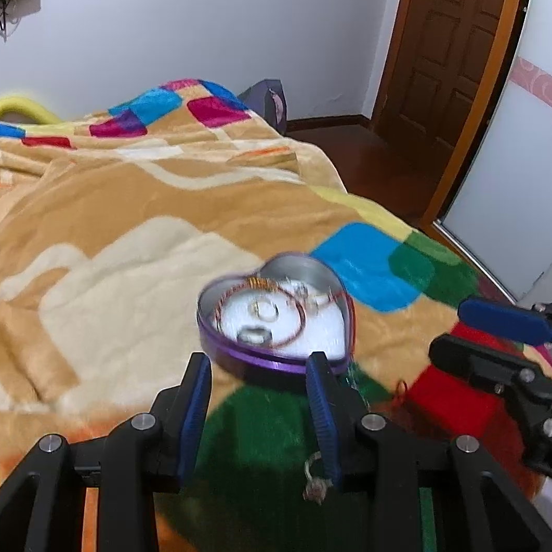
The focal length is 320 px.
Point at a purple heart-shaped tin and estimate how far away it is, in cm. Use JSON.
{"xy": [228, 352], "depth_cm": 18.1}
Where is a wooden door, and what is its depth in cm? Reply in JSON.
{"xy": [446, 46], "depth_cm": 114.8}
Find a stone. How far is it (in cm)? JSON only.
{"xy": [317, 482], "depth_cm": 14.9}
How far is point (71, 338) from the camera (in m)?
0.20
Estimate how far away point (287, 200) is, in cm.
32.6
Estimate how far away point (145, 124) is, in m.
0.58
